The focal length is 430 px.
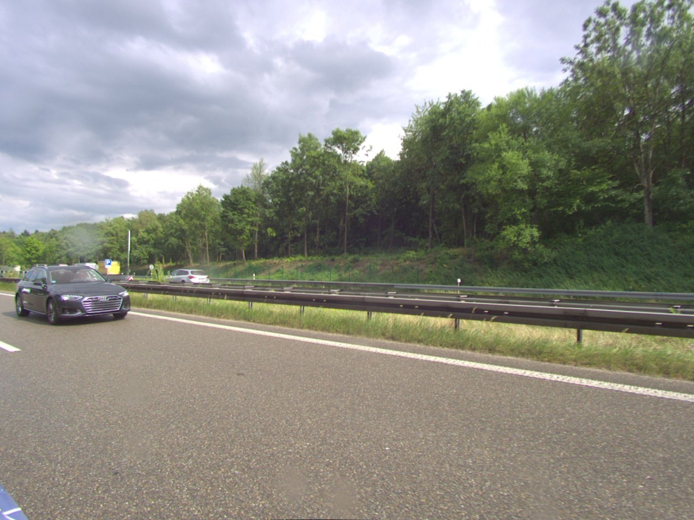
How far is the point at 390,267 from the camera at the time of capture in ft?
137

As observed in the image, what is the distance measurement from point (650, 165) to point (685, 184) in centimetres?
233

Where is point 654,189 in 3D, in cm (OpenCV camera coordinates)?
(2089, -469, 3088)

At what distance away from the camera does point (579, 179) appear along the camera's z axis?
32.5 metres

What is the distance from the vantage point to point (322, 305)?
31.7ft

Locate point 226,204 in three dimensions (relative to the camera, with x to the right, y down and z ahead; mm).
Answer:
(-17324, -7774, 60881)

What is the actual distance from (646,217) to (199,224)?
62.1 metres

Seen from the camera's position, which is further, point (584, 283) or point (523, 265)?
point (523, 265)

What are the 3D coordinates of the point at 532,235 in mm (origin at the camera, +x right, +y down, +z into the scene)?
(12883, -1650, 31020)

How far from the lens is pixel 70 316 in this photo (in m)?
11.6

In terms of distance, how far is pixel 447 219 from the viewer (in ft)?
156

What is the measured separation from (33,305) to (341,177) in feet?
167

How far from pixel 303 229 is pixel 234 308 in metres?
57.6

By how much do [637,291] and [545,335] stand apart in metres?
22.9

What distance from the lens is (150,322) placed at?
35.3 feet

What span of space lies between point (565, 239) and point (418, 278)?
36.5 feet

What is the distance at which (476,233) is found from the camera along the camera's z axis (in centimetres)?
4209

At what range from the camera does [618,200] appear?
32525 mm

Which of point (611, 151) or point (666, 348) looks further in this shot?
point (611, 151)

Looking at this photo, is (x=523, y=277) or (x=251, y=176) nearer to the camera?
(x=523, y=277)

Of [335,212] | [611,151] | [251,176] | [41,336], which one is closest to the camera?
[41,336]

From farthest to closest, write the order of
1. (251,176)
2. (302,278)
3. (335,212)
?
(251,176)
(335,212)
(302,278)

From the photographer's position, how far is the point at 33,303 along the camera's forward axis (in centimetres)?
1105
